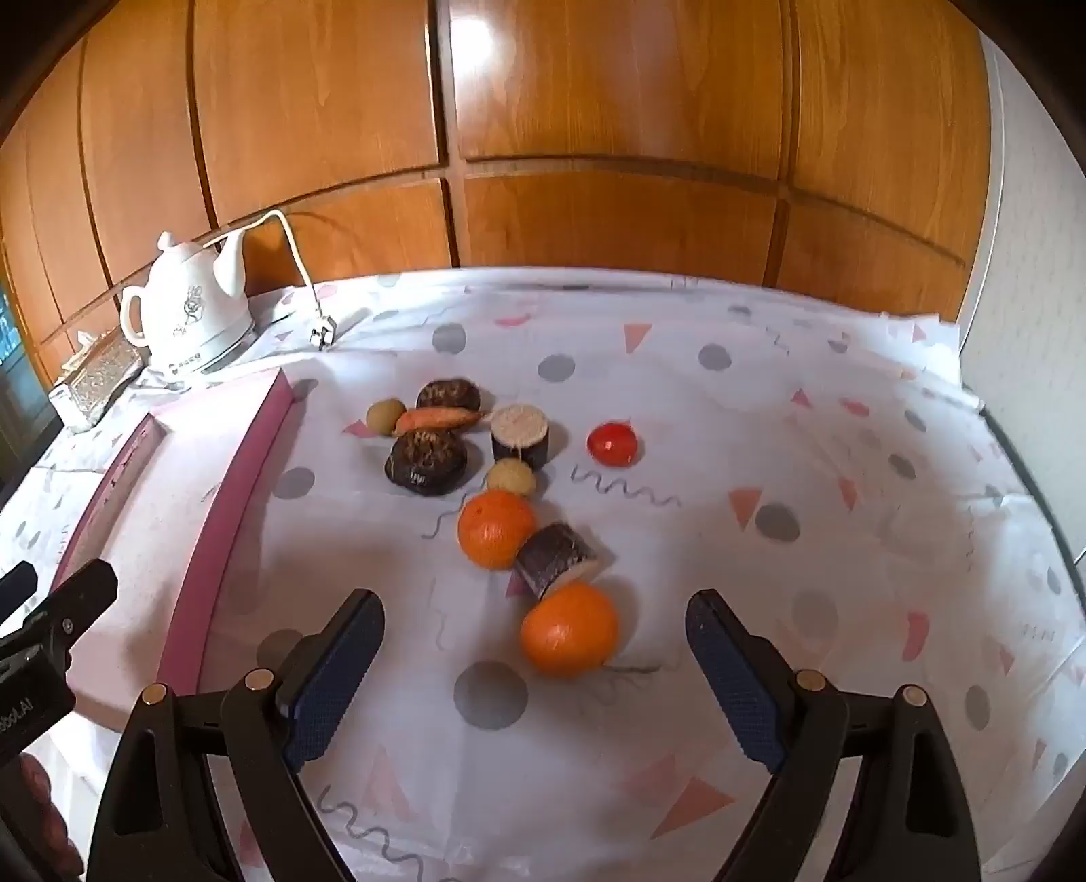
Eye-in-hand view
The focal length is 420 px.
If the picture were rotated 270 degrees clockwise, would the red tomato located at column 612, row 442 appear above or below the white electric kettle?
Above.
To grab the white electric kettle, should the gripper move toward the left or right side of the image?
Left.
